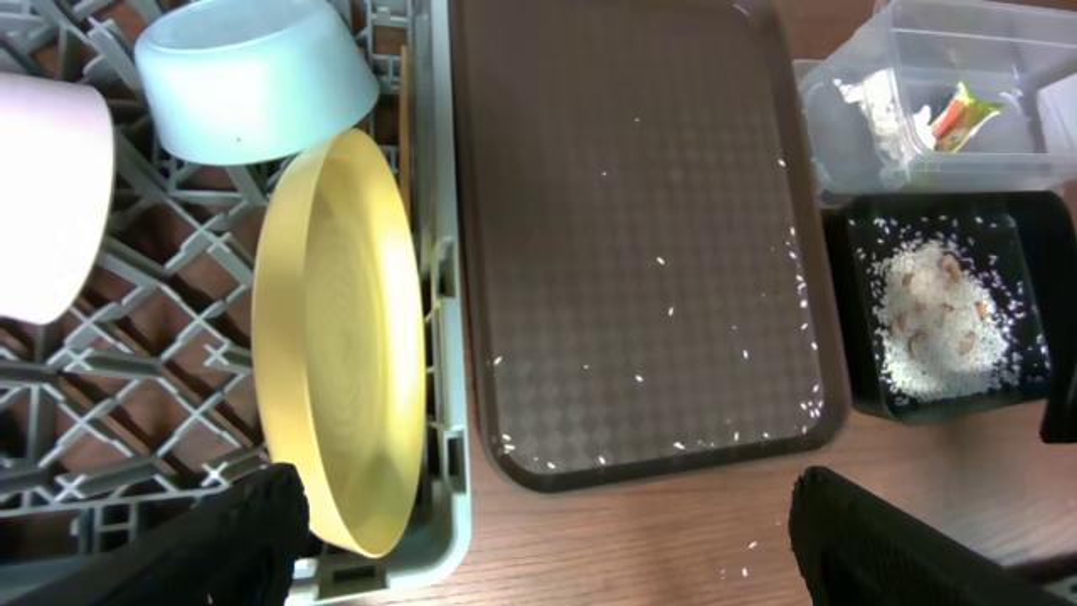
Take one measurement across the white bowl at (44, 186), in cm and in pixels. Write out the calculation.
Actual span ≈ 10.6 cm
Edge pixels: (57, 81), (57, 318)
Span in pixels = 318 - 81 = 237 px
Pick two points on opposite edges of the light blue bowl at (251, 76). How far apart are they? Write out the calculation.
Actual span ≈ 10.4 cm
Edge pixels: (149, 109), (354, 41)
Span in pixels = √((354 - 149)² + (109 - 41)²) = 216 px
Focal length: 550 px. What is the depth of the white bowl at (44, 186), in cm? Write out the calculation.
Depth = focal length × actual span / span in pixels = 550 × 10.6 / 237 = 24.6 cm
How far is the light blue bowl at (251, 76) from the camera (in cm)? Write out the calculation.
Depth = focal length × actual span / span in pixels = 550 × 10.4 / 216 = 26.5 cm
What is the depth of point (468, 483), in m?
0.262
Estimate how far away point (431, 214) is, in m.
0.295
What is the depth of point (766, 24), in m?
0.483
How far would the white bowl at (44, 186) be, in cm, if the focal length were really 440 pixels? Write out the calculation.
Depth = focal length × actual span / span in pixels = 440 × 10.6 / 237 = 19.7 cm
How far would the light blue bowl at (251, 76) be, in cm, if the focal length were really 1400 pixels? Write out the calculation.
Depth = focal length × actual span / span in pixels = 1400 × 10.4 / 216 = 67.4 cm
